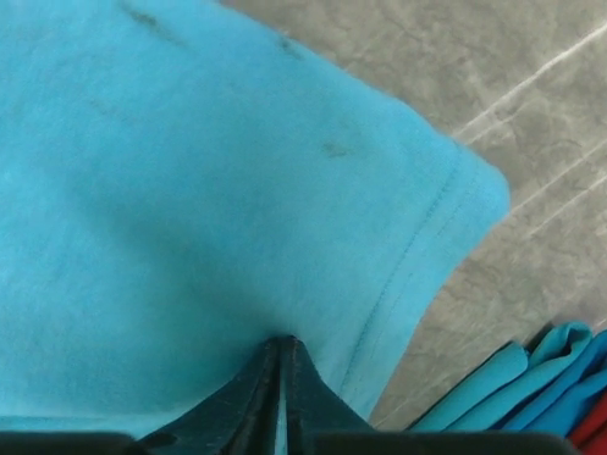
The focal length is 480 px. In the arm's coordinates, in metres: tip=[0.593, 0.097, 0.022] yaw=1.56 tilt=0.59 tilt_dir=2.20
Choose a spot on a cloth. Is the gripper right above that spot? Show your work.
Cloth: at (147, 188)
Going straight down, the gripper lands at: (275, 341)
Gap right in the image ≈ -0.032 m
Gap up in the image ≈ 0.056 m
Image right, in the arm's axes = (cos(yaw), sin(yaw)) = (cos(1.56), sin(1.56)) = (0.011, 1.000)
Image up, in the arm's axes = (-sin(yaw), cos(yaw)) = (-1.000, 0.011)
Move = gap right · image right + gap up · image up = -0.032 · (0.011, 1.000) + 0.056 · (-1.000, 0.011) = (-0.056, -0.031) m
Goal = tip + move = (0.593, 0.097) + (-0.056, -0.031) = (0.537, 0.066) m
Distance to move = √((-0.056)² + (-0.031)²) = 0.064 m
Lined up (within 0.02 m)? 0.064 ≥ 0.02, so no
